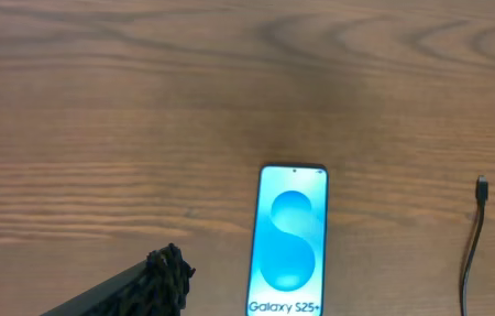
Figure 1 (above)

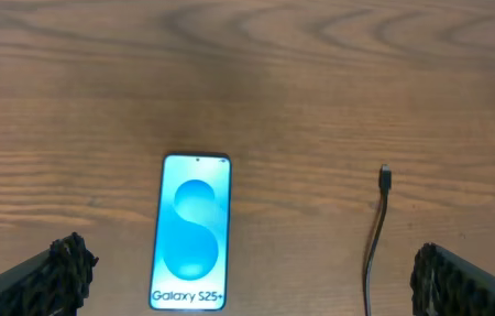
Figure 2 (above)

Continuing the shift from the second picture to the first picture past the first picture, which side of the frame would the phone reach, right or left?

right

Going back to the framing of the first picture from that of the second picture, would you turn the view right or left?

left

